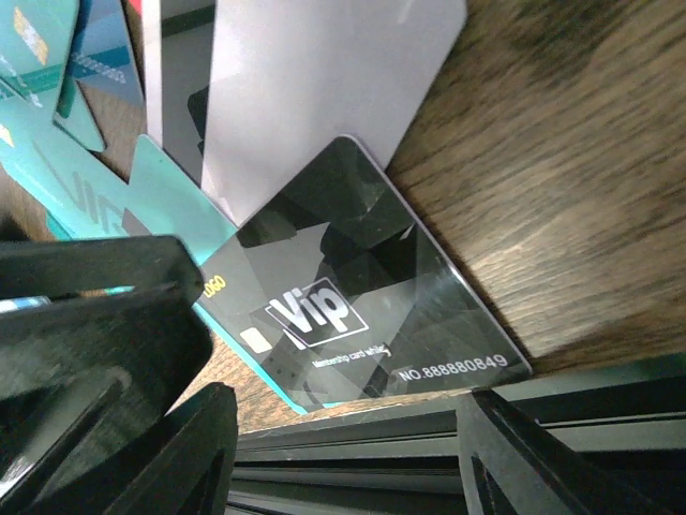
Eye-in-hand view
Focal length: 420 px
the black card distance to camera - 92mm.
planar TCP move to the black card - 0mm to the right / 23mm up.
